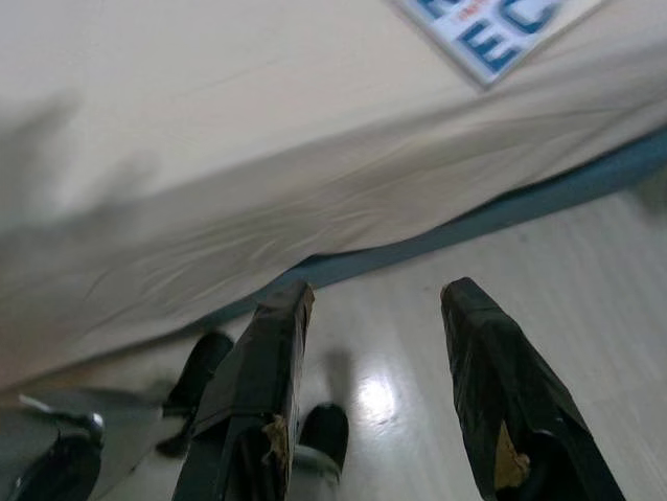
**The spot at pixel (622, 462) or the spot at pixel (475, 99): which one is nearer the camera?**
The spot at pixel (475, 99) sits closer.

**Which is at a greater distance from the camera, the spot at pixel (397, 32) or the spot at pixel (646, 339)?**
The spot at pixel (646, 339) is further.

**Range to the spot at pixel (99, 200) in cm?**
About 28.4 centimeters from the camera.

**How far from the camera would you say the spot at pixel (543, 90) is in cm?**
Estimated at 30.2 centimeters.

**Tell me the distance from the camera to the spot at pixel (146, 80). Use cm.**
About 31.8 centimeters.

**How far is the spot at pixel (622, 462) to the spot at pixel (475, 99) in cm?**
It comes to 62.7 centimeters.

